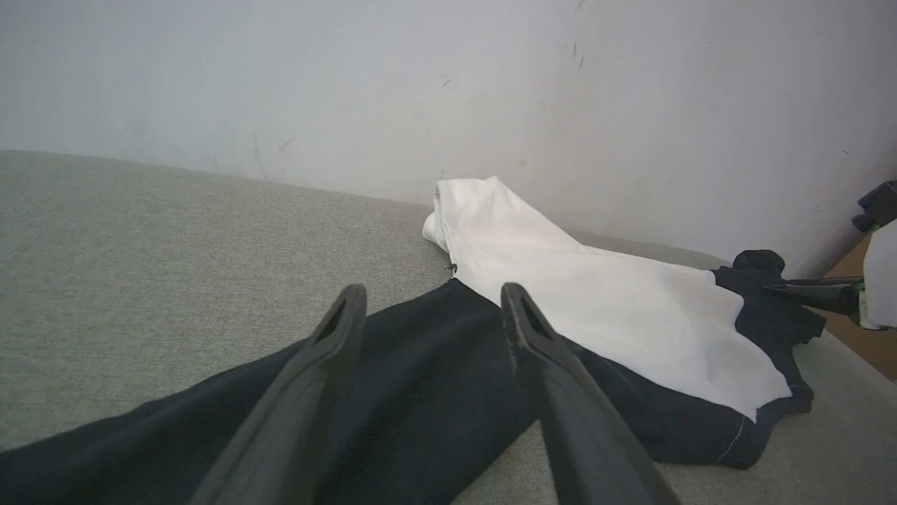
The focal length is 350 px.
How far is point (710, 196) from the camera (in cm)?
65.5
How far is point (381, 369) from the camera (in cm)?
18.9
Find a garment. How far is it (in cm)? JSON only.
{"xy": [642, 309], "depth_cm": 27.7}
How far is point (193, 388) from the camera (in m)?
0.155
